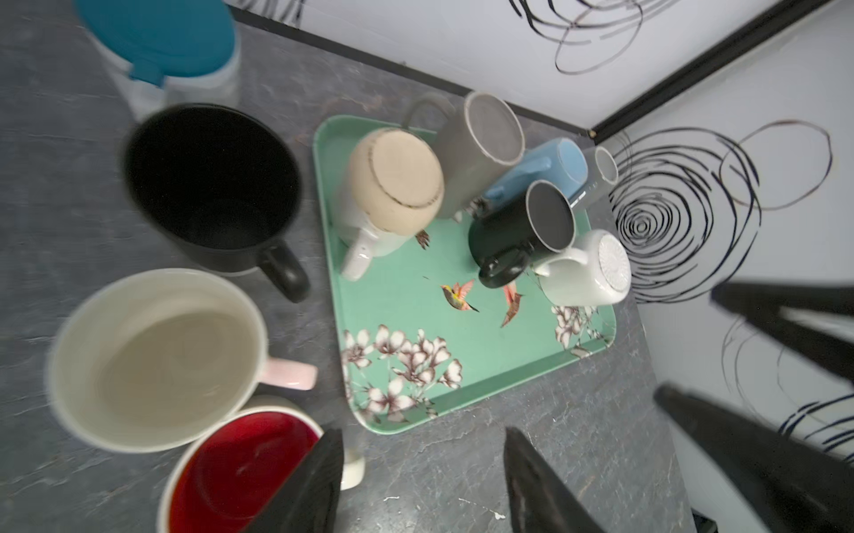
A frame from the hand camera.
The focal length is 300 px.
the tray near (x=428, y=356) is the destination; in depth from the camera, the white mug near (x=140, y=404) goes farther
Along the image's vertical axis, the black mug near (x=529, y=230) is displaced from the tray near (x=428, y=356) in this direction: up.
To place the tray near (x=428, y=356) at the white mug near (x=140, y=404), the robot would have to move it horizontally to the left in the image.
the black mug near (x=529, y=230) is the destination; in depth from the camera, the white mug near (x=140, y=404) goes farther
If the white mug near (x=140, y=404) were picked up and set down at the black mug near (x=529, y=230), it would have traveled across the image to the right.
